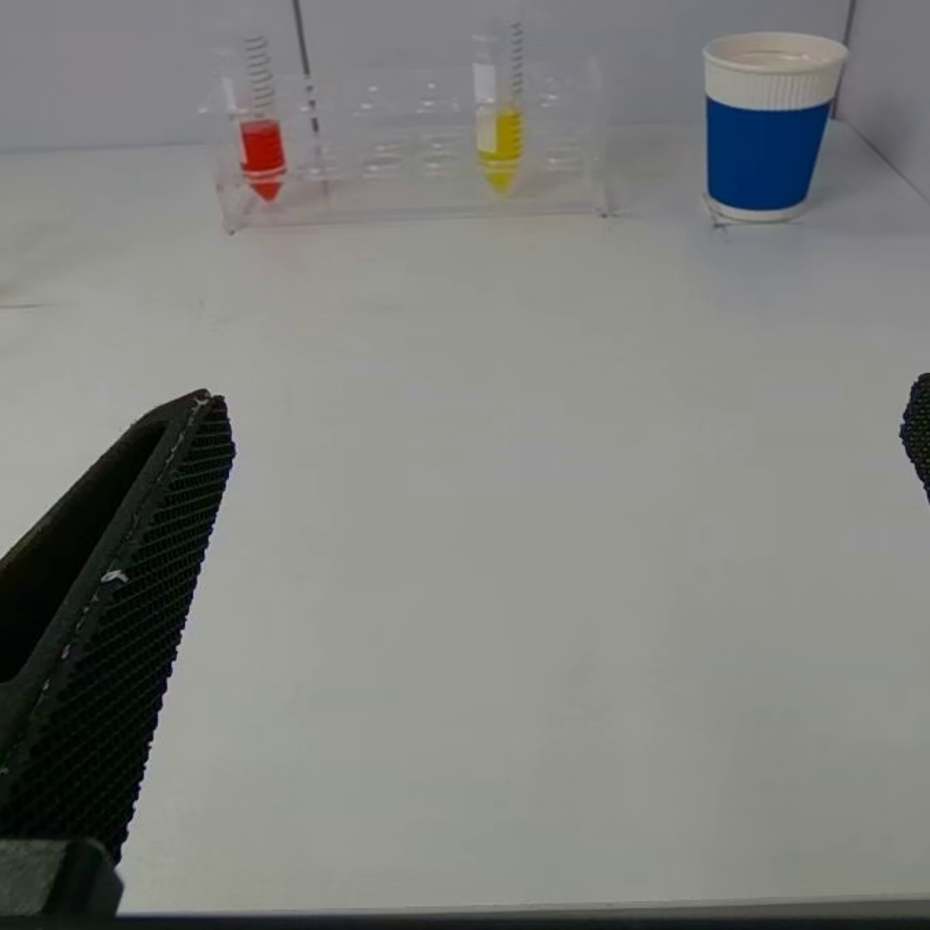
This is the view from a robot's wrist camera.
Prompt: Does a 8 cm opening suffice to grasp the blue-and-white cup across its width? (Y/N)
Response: Y

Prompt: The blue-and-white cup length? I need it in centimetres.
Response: Roughly 11.0 cm

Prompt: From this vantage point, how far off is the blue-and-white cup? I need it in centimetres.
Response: Roughly 47.0 cm

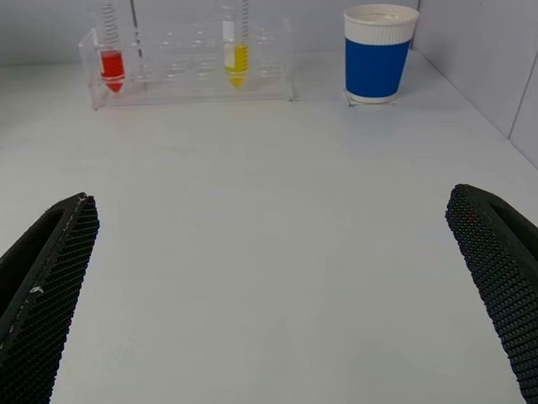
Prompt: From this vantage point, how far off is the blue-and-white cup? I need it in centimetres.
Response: Roughly 46.3 cm

